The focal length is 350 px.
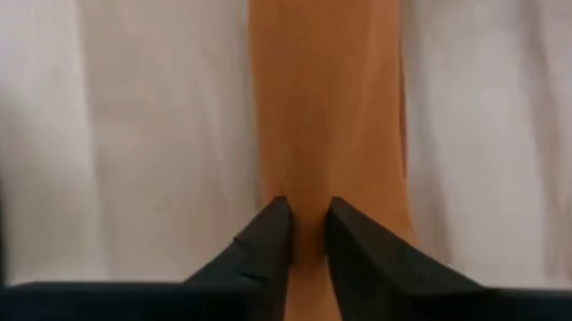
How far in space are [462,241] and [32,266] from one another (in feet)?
0.578

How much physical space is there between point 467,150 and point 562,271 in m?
0.059

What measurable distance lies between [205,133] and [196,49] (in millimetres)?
35

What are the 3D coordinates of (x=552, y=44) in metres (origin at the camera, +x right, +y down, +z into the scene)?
(0.103, -0.045, 0.137)

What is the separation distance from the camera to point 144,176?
144 mm

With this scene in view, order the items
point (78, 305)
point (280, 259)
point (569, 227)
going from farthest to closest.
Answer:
point (569, 227) > point (280, 259) > point (78, 305)

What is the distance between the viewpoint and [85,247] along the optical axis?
14.5 centimetres

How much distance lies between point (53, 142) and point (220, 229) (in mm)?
80

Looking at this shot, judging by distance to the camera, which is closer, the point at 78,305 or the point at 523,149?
the point at 78,305

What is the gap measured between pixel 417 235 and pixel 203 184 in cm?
8.7

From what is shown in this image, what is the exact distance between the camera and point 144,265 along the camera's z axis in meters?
0.145

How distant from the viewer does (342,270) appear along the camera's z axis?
0.284 feet

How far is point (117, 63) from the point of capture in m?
0.144

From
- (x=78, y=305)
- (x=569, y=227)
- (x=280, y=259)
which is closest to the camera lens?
(x=78, y=305)

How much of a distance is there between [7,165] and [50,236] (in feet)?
0.118

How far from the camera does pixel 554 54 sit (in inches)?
5.41

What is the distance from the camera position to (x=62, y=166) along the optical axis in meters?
0.145

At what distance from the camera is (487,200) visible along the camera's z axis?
13.9 cm

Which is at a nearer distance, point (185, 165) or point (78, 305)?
point (78, 305)

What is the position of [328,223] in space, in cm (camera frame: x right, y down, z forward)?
(1.2, 1.7, 9.9)

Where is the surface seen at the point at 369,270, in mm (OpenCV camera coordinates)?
(16, 22, 70)

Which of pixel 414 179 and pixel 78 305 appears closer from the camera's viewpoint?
pixel 78 305

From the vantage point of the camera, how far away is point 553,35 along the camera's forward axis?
13.7 centimetres
